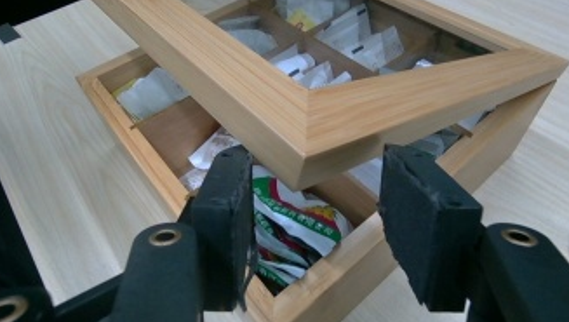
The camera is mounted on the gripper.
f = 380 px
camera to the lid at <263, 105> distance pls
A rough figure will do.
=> The camera is 10 centimetres from the lid at <263, 105>.
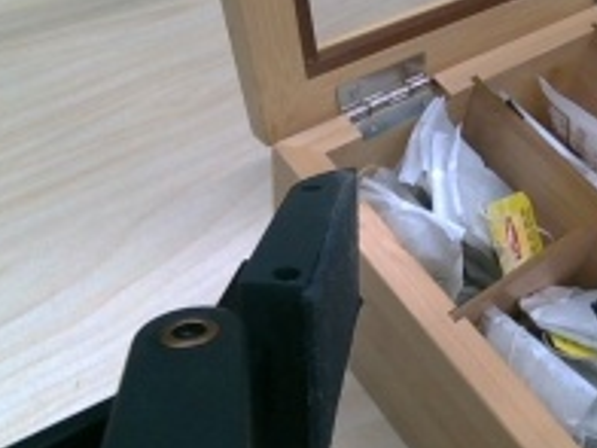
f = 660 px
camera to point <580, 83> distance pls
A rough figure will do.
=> The camera is 27 centimetres from point <580, 83>.
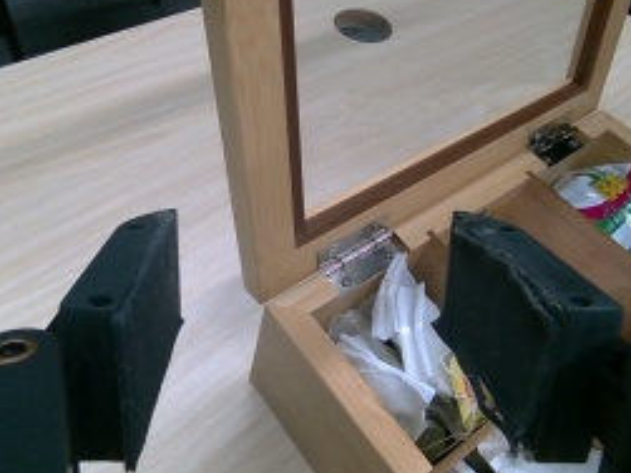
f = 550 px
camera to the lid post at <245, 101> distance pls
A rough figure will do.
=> The camera is 16 centimetres from the lid post at <245, 101>.
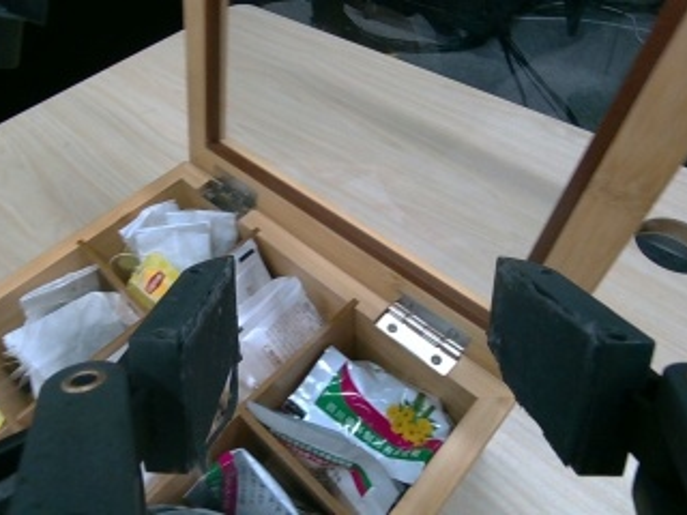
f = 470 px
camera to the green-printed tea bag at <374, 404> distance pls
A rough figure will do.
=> The camera is 20 centimetres from the green-printed tea bag at <374, 404>.
